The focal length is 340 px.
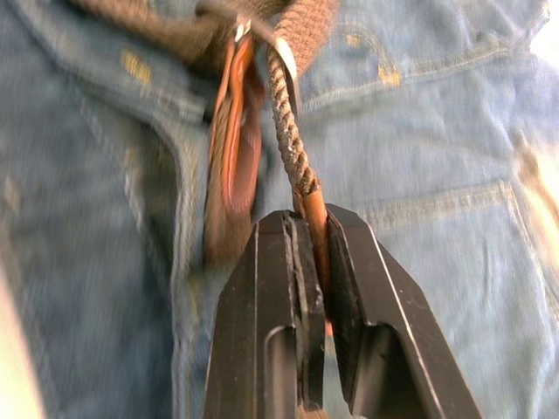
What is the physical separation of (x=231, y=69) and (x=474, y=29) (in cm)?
25.6

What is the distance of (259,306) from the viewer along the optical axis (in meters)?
0.061

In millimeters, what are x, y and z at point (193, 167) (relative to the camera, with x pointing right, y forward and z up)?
(-31, 125, 14)

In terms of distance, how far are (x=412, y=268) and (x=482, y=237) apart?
6.4 centimetres

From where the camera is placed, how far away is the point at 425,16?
0.833 ft

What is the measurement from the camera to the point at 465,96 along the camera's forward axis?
244 millimetres

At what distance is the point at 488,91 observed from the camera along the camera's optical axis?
256 millimetres

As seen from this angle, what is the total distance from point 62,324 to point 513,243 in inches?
9.88

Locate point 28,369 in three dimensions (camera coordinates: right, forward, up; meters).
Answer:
(-0.083, 0.112, -0.055)

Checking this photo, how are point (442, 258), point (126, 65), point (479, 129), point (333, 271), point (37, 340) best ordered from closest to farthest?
point (333, 271), point (37, 340), point (126, 65), point (442, 258), point (479, 129)

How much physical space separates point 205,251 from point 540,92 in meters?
0.318

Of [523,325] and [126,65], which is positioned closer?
[126,65]

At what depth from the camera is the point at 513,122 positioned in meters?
0.263

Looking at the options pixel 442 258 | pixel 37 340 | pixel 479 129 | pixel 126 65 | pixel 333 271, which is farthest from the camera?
pixel 479 129

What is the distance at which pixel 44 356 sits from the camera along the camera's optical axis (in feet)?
0.372

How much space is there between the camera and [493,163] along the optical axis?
23.7 centimetres

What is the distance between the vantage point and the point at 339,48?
0.203 metres

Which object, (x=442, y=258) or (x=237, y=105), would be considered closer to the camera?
(x=237, y=105)

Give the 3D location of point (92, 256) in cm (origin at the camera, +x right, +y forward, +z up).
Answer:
(-6.8, 12.4, -1.9)

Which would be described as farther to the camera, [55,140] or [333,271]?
[55,140]

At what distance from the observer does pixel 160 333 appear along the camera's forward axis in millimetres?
123

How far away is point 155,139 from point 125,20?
51 millimetres

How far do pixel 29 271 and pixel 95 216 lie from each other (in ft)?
0.090
